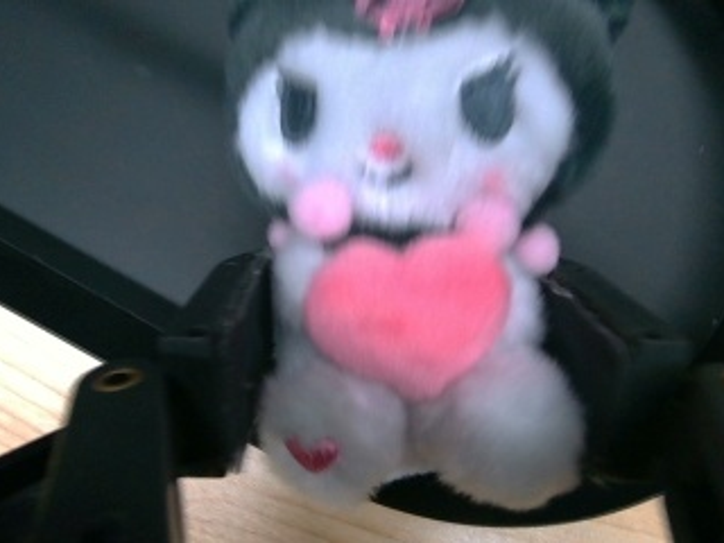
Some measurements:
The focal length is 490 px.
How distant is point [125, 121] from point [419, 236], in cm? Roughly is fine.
9
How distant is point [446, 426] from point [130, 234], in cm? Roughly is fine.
10
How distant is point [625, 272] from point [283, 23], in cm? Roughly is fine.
10
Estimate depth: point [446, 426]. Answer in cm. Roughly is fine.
7
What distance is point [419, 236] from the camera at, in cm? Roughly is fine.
8
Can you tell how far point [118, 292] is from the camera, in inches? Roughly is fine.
5
